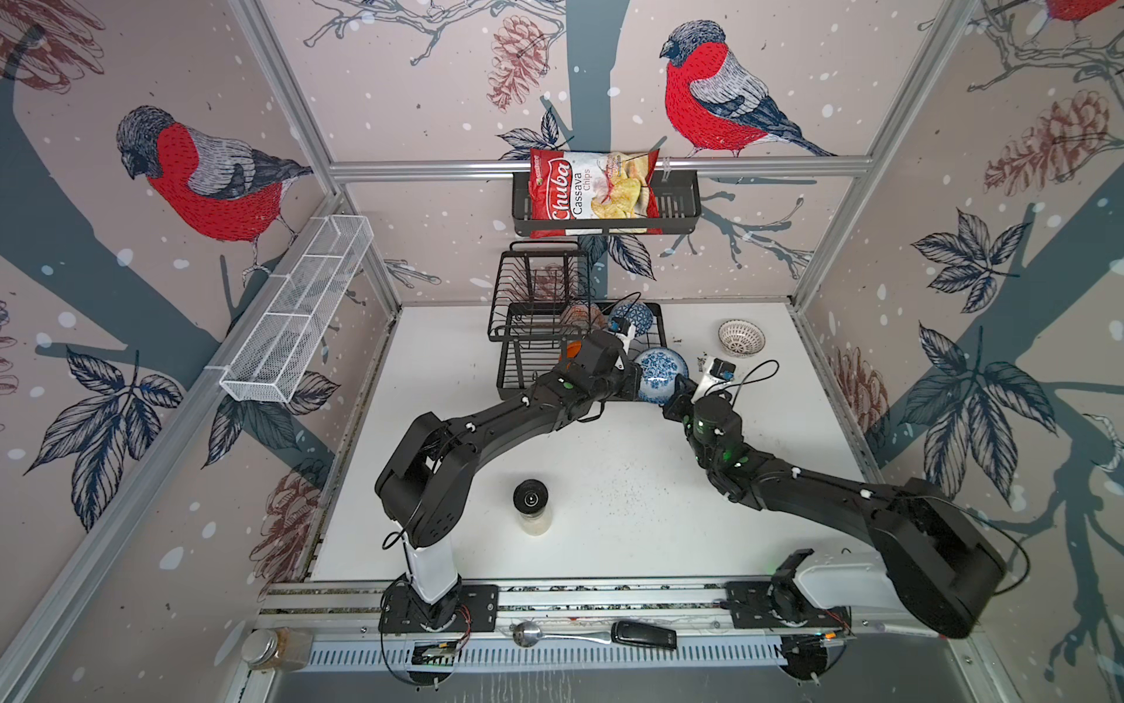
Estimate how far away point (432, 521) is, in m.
0.470
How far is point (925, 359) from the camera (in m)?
0.823
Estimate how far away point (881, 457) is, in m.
0.958
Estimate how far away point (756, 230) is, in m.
1.124
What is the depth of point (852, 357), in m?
1.059
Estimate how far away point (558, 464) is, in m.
0.919
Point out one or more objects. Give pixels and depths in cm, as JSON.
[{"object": "black lid jar", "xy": [530, 496], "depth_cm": 76.1}, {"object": "red cassava chips bag", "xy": [617, 204], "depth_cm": 90.6}]
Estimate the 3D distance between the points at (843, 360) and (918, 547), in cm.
75.9
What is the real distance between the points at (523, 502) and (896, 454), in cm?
79.6
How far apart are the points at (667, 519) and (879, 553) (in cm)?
43.9
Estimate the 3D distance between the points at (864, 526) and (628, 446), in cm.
52.0
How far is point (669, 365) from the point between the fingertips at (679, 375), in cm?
2.9
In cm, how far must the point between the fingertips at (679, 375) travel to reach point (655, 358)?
5.8
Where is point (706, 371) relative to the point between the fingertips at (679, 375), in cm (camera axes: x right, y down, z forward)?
2.3, -1.7, -10.5
